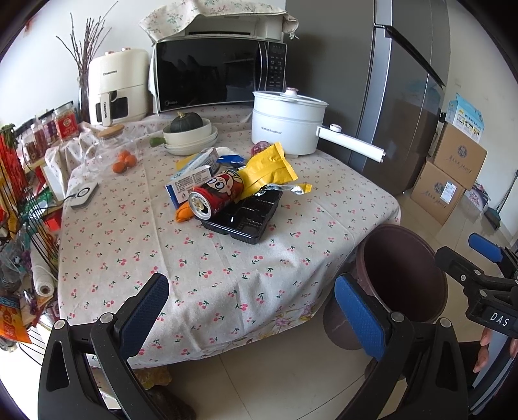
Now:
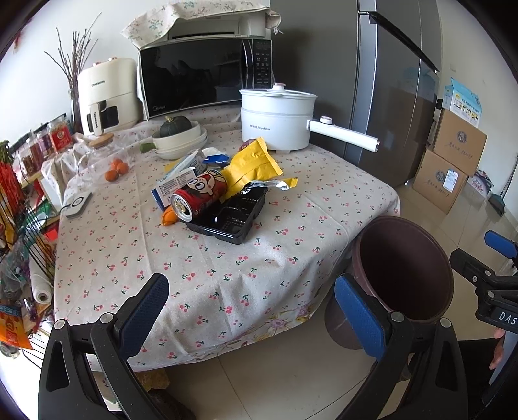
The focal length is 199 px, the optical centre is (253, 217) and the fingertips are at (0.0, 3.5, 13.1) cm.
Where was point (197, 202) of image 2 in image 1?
[217, 201]
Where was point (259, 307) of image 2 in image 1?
[272, 305]
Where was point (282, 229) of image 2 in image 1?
[295, 232]
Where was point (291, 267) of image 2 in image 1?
[304, 268]
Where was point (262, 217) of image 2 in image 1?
[276, 219]
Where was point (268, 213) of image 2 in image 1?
[281, 215]
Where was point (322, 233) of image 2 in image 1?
[332, 237]
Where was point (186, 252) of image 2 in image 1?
[201, 250]
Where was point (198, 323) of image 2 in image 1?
[214, 320]
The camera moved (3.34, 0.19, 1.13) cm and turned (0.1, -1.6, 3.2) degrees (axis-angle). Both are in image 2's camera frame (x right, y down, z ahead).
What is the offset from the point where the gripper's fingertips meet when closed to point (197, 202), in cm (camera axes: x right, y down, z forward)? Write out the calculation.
Match in image 1: (217, 201)
Lens distortion: small
Corrected for the turn = (217, 201) rotated by (-0.1, 1.6, -3.2) degrees = (222, 203)
Shift in x = 222 − 197 = 25 px
Pixels from centre = 222 − 253 = -31 px
Depth = (focal length × move right − pixels from centre × move ahead) ÷ shift = (199 × 3.34 − (-31) × 1.13) ÷ 25 = (664.66 − (-35.03)) ÷ 25 = 699.69 ÷ 25 = 28.0 cm
Right of the camera ≈ -8.0 cm
Down from the camera ≈ -2.2 cm
From the fingertips = (right, down, depth) − fingertips = (-8.0, -2.2, 28.0) − (0.0, 3.5, 13.1) = (-8.0, -5.7, 14.9) cm
If I closed now, would that point be between the fingertips? no
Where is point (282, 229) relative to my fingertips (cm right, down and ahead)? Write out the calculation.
Match in image 1: (295, 232)
Lens distortion: small
Corrected for the turn = (295, 232) rotated by (-0.1, 1.6, -3.2) degrees = (302, 230)
Shift in x = 302 − 282 = 20 px
Pixels from centre = 302 − 253 = 49 px
Depth = (focal length × move right − pixels from centre × move ahead) ÷ shift = (199 × 3.34 − 49 × 1.13) ÷ 20 = (664.66 − 55.37) ÷ 20 = 609.29 ÷ 20 = 30.5 cm
Right of the camera = (x − centre x) × depth ÷ focal length = (282 − 253) × 30.5 ÷ 199 = 4.4 cm
Down from the camera = (y − centre y) × depth ÷ focal length = (229 − 217) × 30.5 ÷ 199 = 1.8 cm
From the fingertips = (right, down, depth) − fingertips = (4.4, 1.8, 30.5) − (0.0, 3.5, 13.1) = (4.4, -1.7, 17.4) cm
If I closed now, would that point be between the fingertips? no
